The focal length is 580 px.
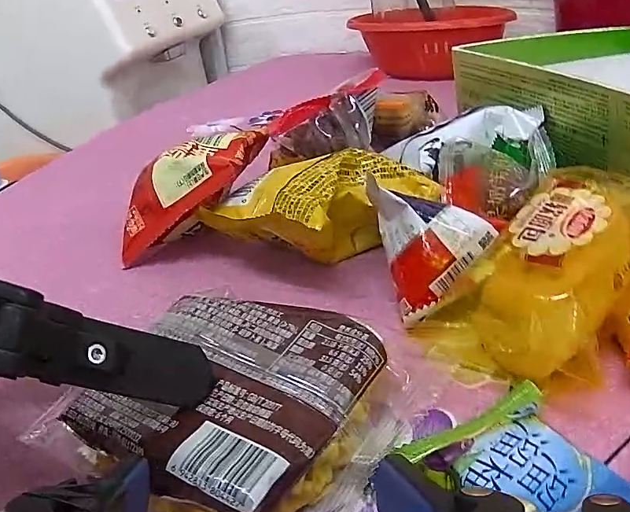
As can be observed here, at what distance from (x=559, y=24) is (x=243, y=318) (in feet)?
1.802

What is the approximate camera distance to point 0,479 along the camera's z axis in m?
0.179

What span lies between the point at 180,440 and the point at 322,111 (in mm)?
208

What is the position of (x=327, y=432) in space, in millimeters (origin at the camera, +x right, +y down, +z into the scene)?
(4, 47, 153)

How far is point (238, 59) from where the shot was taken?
2.926 feet

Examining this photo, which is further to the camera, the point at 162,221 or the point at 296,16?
the point at 296,16

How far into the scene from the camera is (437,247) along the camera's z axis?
21.9 cm

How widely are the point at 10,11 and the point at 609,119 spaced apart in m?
0.812

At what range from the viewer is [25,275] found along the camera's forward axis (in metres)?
0.323

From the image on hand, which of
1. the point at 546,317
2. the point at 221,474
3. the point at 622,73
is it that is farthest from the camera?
the point at 622,73

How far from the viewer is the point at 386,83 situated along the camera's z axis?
59.1cm

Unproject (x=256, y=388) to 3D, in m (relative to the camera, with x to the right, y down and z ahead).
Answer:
(-0.016, 0.038, 0.163)

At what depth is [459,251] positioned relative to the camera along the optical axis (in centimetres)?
21.9

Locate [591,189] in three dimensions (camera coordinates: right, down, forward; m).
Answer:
(0.103, -0.027, 0.202)

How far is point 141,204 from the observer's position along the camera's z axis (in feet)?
0.995

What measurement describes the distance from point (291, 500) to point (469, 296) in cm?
10.2

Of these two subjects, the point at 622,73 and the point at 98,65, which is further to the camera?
the point at 98,65

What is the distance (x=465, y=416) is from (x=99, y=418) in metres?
0.115

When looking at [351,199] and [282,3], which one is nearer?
[351,199]

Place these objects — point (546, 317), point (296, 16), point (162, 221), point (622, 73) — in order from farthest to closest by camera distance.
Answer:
point (296, 16) > point (622, 73) > point (162, 221) > point (546, 317)

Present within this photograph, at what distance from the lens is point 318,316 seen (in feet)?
0.622

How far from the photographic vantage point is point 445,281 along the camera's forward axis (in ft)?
0.716
